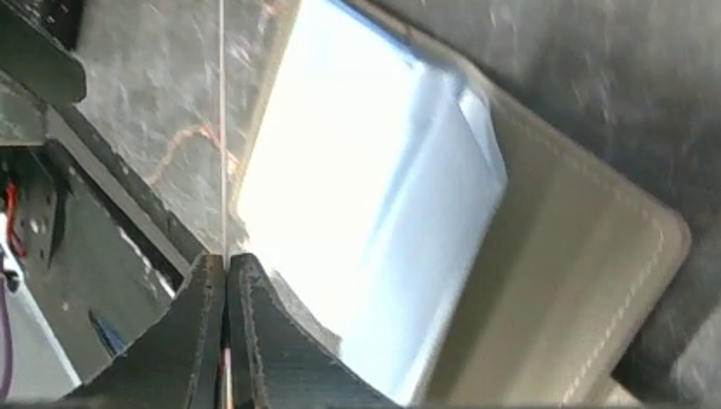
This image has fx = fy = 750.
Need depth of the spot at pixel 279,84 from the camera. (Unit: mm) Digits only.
259
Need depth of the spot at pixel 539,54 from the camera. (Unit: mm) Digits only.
199
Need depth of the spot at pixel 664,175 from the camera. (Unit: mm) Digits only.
179
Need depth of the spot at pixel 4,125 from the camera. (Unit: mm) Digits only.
208
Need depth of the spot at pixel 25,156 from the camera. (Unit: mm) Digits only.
469
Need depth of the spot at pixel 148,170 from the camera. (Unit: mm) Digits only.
361
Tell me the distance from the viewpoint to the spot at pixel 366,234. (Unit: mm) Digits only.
234
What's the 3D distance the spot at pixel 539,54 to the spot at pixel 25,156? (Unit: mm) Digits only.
379
